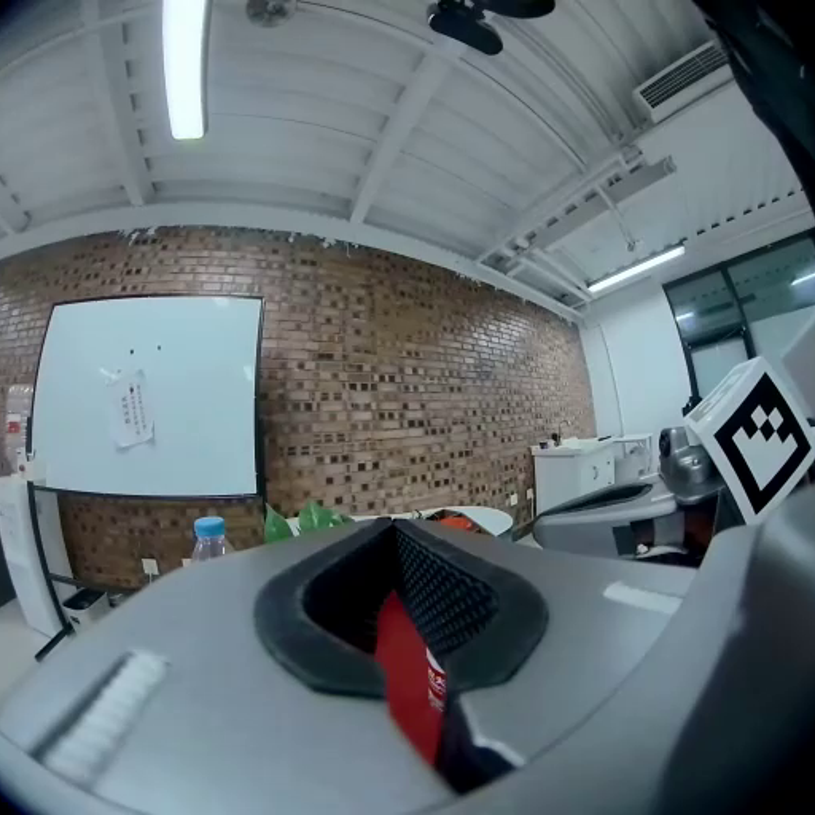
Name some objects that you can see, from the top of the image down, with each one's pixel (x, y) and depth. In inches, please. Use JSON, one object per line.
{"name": "white cabinet", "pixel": [562, 473], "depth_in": 73.3}
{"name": "clear bottle blue cap", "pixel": [214, 526], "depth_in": 7.9}
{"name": "green plastic bag", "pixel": [276, 527], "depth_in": 12.6}

